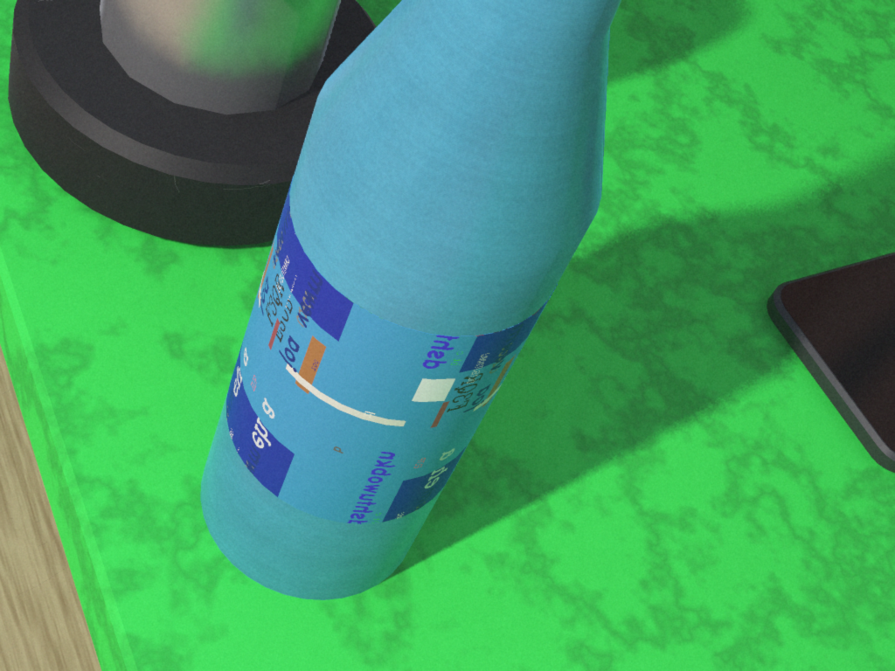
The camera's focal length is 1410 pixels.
Q1. What depth would a depth sensor at the camera report for the spot at column 492, row 344, in centimetres?
A1. 28.8 centimetres

Q2. What depth would a depth sensor at the camera report for the spot at column 319, row 513, in centimetres?
A2. 33.3 centimetres

Q3. What depth would a depth sensor at the camera report for the spot at column 535, row 327, in centimetres?
A3. 44.7 centimetres

Q4. What depth would a depth sensor at the camera report for the spot at column 250, row 334, in centimetres?
A4. 32.1 centimetres

Q5. What depth would a depth sensor at the camera report for the spot at column 441, row 511, in centimetres?
A5. 39.4 centimetres

Q6. What depth would a depth sensor at the camera report for the spot at column 299, row 107, in centimetres?
A6. 42.5 centimetres

